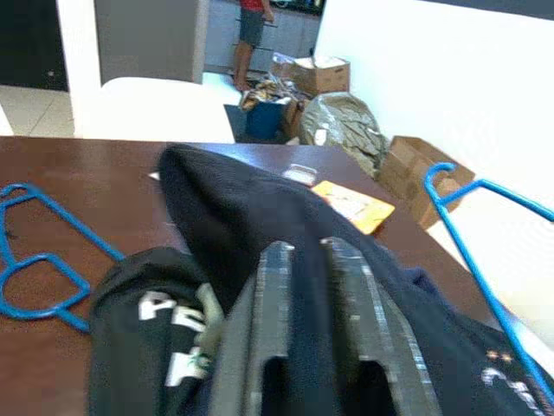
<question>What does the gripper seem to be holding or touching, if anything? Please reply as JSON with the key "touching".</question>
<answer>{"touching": "dark cloth"}</answer>
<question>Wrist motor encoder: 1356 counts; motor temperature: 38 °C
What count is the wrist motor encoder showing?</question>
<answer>The wrist motor encoder is showing 1356 counts.</answer>
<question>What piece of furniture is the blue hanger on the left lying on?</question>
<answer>the brown table</answer>
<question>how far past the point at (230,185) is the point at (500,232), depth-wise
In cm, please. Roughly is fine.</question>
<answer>44</answer>
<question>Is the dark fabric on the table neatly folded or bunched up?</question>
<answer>bunched up</answer>
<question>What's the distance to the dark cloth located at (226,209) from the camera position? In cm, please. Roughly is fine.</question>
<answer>14</answer>
